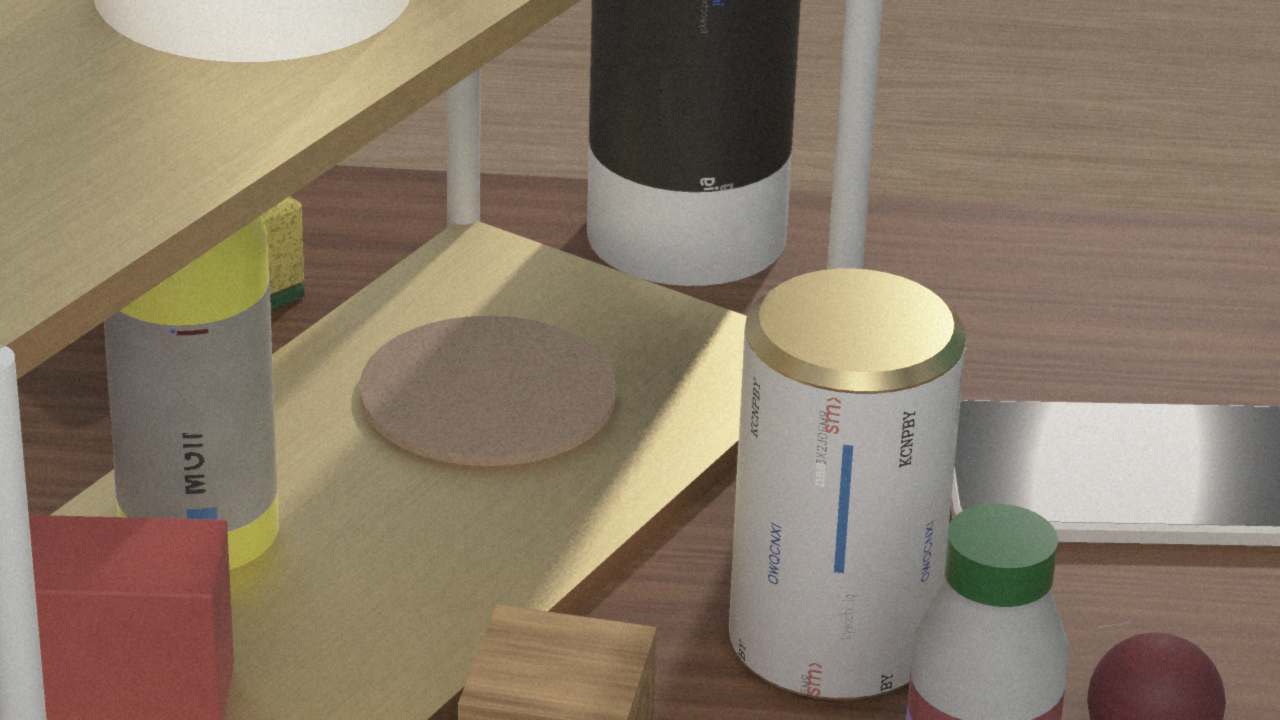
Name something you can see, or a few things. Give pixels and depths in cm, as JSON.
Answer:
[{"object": "coaster", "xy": [487, 390], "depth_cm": 115.6}, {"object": "bottle", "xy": [992, 623], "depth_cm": 91.0}]

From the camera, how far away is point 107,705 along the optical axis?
0.99 metres

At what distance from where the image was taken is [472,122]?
123.6 centimetres

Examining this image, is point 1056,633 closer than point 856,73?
Yes

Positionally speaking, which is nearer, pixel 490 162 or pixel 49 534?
pixel 49 534

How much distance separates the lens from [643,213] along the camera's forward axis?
4.049 ft

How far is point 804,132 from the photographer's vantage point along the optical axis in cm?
287.5

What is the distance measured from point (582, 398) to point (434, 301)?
0.284ft

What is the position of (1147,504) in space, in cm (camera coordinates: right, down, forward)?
(16.9, 4.8, 112.1)

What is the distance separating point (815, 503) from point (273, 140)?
0.22m

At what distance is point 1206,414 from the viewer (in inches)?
45.97

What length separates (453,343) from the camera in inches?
46.49

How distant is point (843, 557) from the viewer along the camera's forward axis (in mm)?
1006

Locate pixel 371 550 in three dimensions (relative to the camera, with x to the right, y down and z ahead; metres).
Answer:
(-0.087, 0.061, 1.083)

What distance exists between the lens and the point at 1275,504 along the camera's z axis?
3.684 ft

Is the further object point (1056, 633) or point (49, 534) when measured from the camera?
point (49, 534)

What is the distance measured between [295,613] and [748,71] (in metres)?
0.28

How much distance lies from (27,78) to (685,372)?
35.2 centimetres
